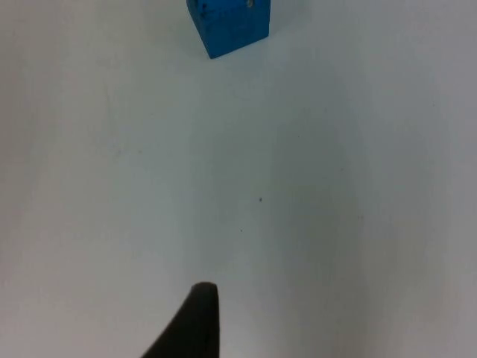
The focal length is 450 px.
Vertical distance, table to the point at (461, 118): 0 millimetres
